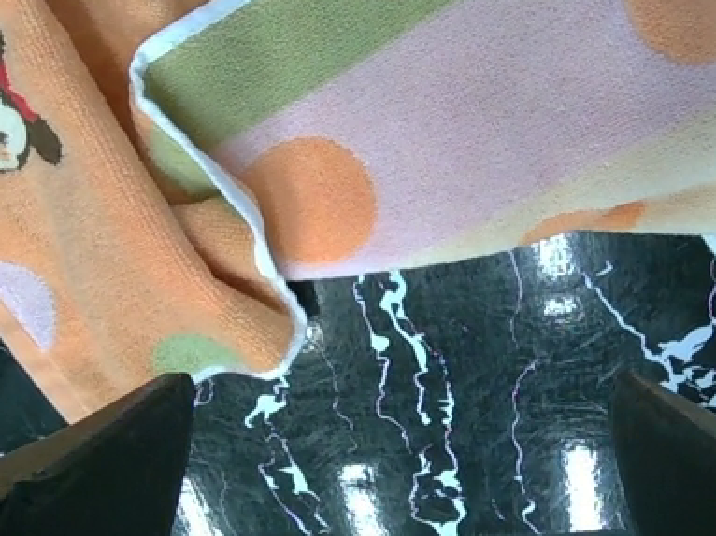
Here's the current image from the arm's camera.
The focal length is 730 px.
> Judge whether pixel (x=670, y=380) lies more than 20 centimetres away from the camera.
Yes.
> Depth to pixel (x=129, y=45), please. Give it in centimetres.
23.6 centimetres.
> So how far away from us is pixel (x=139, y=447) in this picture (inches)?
4.8 inches.
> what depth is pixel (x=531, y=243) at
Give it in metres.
0.235 metres.
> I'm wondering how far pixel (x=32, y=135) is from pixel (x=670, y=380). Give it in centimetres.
23.7 centimetres.
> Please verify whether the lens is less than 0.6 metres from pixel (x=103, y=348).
Yes.
